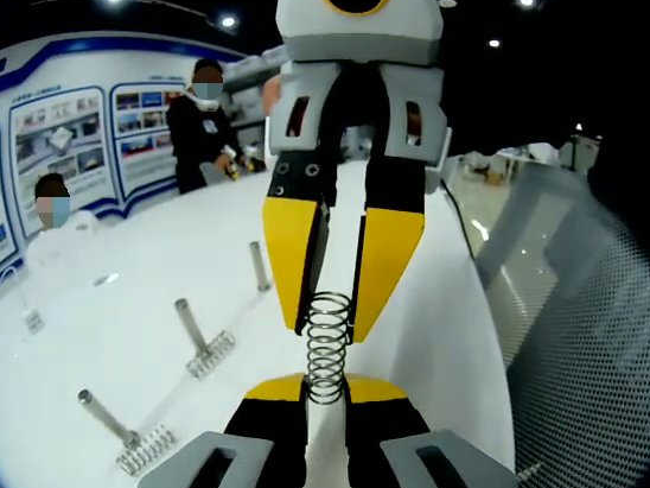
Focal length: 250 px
How much deeper does the spot at (x=335, y=234) sit in the image than the spot at (x=247, y=467)? Answer in a sentence. The spot at (x=335, y=234) sits 0.388m further back.
I'd like the distance from the camera to the spot at (x=259, y=114). Tell me briefly. Roughly 2.467m.
Which is the closer of the two, the spot at (x=441, y=399) or the spot at (x=217, y=324)? Tell me briefly. the spot at (x=441, y=399)
